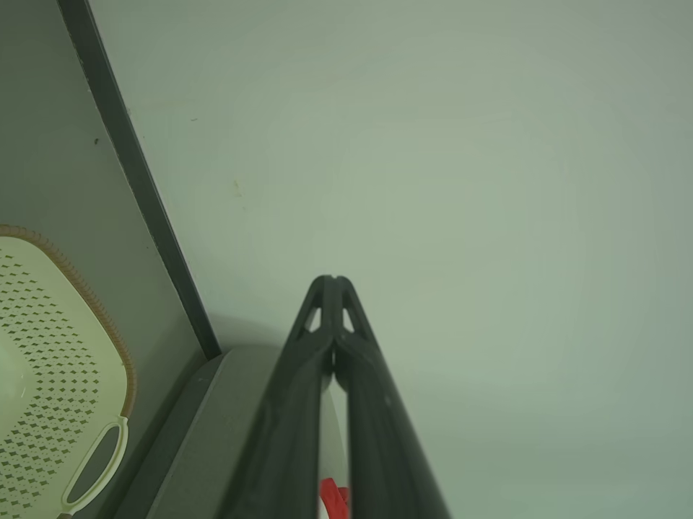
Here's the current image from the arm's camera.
the surface at (210, 148) depth value: 60.8 cm
measured depth of the surface at (471, 434): 85.3 cm
camera-to-surface at (15, 55) distance: 46.6 cm
